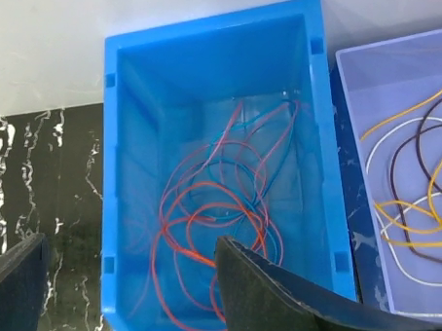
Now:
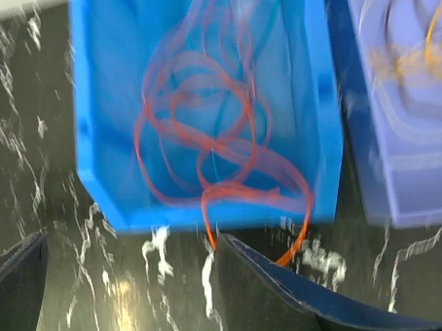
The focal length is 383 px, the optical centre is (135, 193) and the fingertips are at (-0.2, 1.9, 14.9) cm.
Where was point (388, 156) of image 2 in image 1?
[394, 301]
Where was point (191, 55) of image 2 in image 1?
[209, 178]
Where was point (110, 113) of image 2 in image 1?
[133, 241]
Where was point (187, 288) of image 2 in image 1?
out of view
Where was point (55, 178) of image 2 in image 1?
[68, 281]
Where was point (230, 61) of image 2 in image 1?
[245, 189]
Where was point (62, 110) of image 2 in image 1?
[81, 215]
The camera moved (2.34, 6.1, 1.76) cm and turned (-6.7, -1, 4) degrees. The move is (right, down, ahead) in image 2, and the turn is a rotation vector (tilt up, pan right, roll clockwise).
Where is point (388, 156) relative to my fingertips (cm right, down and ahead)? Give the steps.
In image 1: (394, 301)
Lens distortion: small
Without the rotation = (394, 301) rotated by (6.7, 1, -4) degrees = (403, 237)
Parallax in y = 237 - 156 = 81 px
Pixels from centre = 237 - 193 = 44 px
Depth = (focal length · move down - pixels from centre · move ahead) / parallax = (383 · 6.1 - 44 · 1.76) / 81 = (2336.3 - 77.44) / 81 = 2258.86 / 81 = 27.9 cm
Right of the camera ≈ 18.8 cm
Down from the camera ≈ -2.7 cm
Offset = (right, down, depth) - fingertips = (18.8, -2.7, 27.9) - (-0.2, 1.9, 14.9) = (19.0, -4.6, 13.0) cm
Would the fingertips close on that exact spot? no
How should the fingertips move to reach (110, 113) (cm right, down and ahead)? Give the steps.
In image 1: (133, 241)
Lens distortion: small
Without the rotation = (133, 241) rotated by (6.7, 1, -4) degrees = (141, 196)
Parallax in y = 196 - 113 = 83 px
Pixels from centre = 196 - 193 = 3 px
Depth = (focal length · move down - pixels from centre · move ahead) / parallax = (383 · 6.1 - 3 · 1.76) / 83 = (2336.3 - 5.28) / 83 = 2331.02 / 83 = 28.1 cm
Right of the camera = (x - centre x) · depth / focal length = (110 - 135) · 28.1 / 383 = -1.8 cm
Down from the camera = (y - centre y) · depth / focal length = (113 - 193) · 28.1 / 383 = -5.9 cm
Offset = (right, down, depth) - fingertips = (-1.8, -5.9, 28.1) - (-0.2, 1.9, 14.9) = (-1.6, -7.8, 13.2) cm
Would the fingertips close on that exact spot? no
